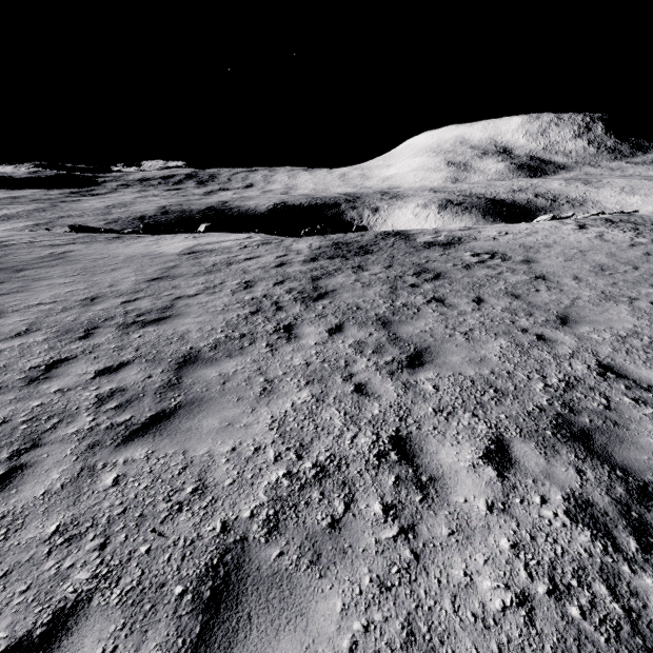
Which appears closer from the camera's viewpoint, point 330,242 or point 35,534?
point 35,534

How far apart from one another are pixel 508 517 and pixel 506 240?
16.2 metres

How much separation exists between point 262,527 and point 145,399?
9.36 ft

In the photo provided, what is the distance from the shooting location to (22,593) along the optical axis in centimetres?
246

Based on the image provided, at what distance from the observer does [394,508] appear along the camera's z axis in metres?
3.11

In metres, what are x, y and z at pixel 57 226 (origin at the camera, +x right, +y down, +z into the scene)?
(-62.28, -23.05, 78.58)

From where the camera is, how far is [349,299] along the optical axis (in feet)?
29.6

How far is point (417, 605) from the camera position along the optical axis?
2.37 metres

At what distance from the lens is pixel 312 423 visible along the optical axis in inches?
170

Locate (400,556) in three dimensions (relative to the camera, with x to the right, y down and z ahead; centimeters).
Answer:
(59, 183, 269)

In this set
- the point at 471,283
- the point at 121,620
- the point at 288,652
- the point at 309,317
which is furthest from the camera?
the point at 471,283

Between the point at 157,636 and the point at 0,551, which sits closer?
the point at 157,636

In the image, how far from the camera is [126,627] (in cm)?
226

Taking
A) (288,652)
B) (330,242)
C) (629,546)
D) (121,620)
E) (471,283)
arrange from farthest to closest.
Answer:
1. (330,242)
2. (471,283)
3. (629,546)
4. (121,620)
5. (288,652)

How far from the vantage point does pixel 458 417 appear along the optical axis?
434 centimetres

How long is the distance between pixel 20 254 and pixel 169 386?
1627cm

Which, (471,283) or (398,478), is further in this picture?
(471,283)

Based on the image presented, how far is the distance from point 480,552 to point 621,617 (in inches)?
34.5

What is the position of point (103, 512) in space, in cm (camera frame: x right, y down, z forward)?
(-202, 169, 310)

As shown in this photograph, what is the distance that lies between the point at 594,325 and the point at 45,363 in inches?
414

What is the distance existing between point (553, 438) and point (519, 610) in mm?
2208

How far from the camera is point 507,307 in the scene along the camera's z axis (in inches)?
325

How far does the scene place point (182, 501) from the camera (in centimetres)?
321
